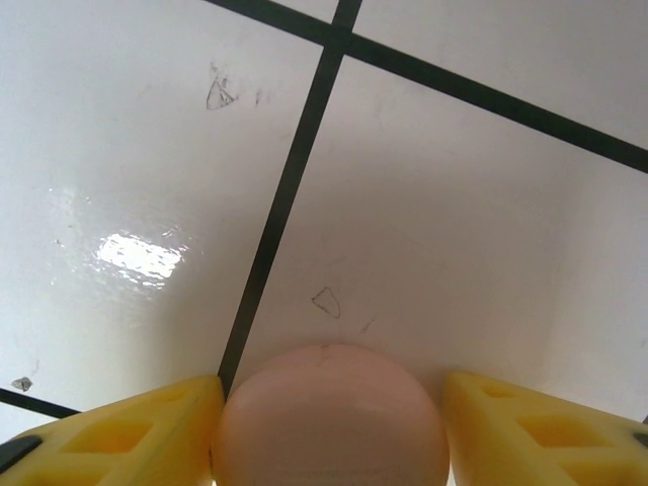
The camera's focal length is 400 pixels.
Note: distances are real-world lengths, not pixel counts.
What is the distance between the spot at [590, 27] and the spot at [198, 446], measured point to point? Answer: A string stretched from the spot at [590, 27] to the spot at [198, 446] would measure 0.107 meters.
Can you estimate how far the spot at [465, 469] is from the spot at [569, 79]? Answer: As the crow flies, the spot at [569, 79] to the spot at [465, 469] is 0.078 meters.
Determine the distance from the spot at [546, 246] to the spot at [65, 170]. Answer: The segment joining the spot at [546, 246] and the spot at [65, 170] has a length of 0.100 meters.
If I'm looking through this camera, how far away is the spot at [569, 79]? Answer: In camera coordinates, the spot at [569, 79] has a depth of 0.074 meters.
